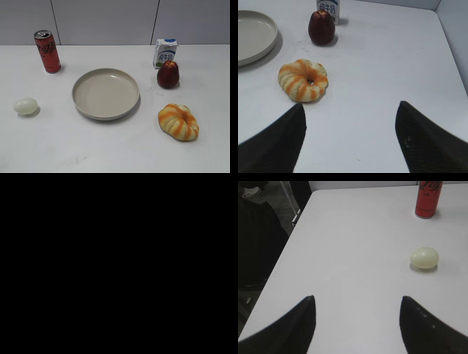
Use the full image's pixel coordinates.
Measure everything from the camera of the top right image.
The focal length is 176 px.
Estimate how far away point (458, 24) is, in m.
0.53
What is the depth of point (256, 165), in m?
0.06
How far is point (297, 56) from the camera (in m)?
0.49
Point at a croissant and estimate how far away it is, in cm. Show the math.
Pixel: (303, 79)
Opposite edges: (281, 88), (326, 73)
Size in pixels = √((326 - 281)² + (88 - 73)²) = 47 px
Physical size ≈ 10.3 cm
Distance = focal length · physical size / size in pixels = 176 · 10.3 / 47 = 38.6 cm
